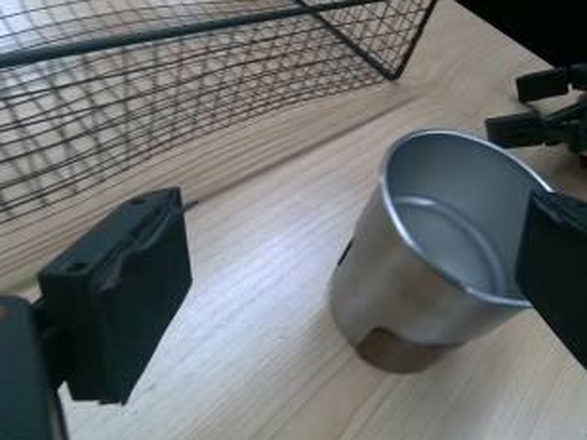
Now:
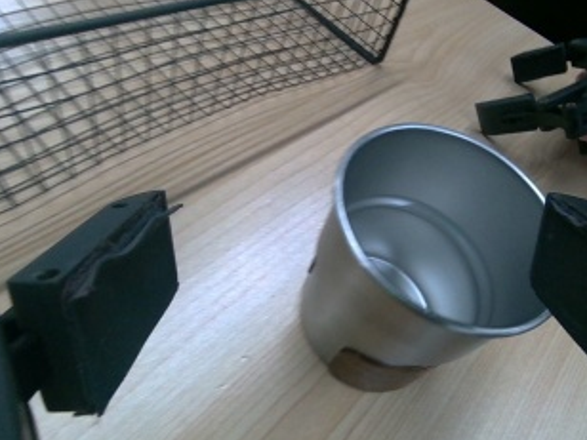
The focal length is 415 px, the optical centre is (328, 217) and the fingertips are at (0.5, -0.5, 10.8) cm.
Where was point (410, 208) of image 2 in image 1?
[434, 208]
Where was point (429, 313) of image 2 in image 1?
[463, 284]
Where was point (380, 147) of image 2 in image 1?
[412, 149]
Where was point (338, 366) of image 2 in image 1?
[366, 348]
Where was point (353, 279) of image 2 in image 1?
[396, 257]
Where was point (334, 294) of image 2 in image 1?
[373, 275]
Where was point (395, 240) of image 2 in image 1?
[419, 236]
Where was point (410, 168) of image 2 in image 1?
[437, 170]
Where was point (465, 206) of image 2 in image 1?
[484, 207]
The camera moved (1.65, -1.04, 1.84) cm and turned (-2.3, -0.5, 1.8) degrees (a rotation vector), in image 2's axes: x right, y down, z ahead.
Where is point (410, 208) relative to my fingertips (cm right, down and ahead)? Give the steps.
In image 1: (434, 208)
Lens distortion: small
Corrected for the turn = (434, 208) rotated by (2.3, 0.5, -1.8) degrees = (437, 188)
Shift in x = 437 − 410 = 27 px
Pixels from centre = 437 − 328 = 109 px
Depth = (focal length × move right − pixels from centre × move ahead) ÷ shift = (415 × 1.65 − 109 × 1.84) ÷ 27 = (684.75 − 200.56) ÷ 27 = 484.19 ÷ 27 = 17.9 cm
Right of the camera = (x − centre x) × depth ÷ focal length = (410 − 328) × 17.9 ÷ 415 = 3.5 cm
Down from the camera = (y − centre y) × depth ÷ focal length = (208 − 217) × 17.9 ÷ 415 = -0.4 cm
From the fingertips = (right, down, depth) − fingertips = (3.5, -0.4, 17.9) − (0.5, -0.5, 10.8) = (3.0, 0.1, 7.1) cm
Would closing now pinch that exact spot? no
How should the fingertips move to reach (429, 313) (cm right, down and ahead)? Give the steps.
In image 1: (463, 284)
Lens distortion: small
Corrected for the turn = (463, 284) rotated by (2.3, 0.5, -1.8) degrees = (468, 263)
Shift in y = 263 − 313 = -50 px
Pixels from centre = 263 − 217 = 46 px
Depth = (focal length × move down − pixels from centre × move ahead) ÷ shift = (415 × (-1.04) − 46 × 1.84) ÷ (-50) = (-431.6 − 84.64) ÷ (-50) = -516.24 ÷ (-50) = 10.3 cm
Right of the camera = (x − centre x) × depth ÷ focal length = (429 − 328) × 10.3 ÷ 415 = 2.5 cm
Down from the camera = (y − centre y) × depth ÷ focal length = (313 − 217) × 10.3 ÷ 415 = 2.4 cm
From the fingertips = (right, down, depth) − fingertips = (2.5, 2.4, 10.3) − (0.5, -0.5, 10.8) = (2.0, 2.9, -0.5) cm
Would closing now pinch that exact spot? no
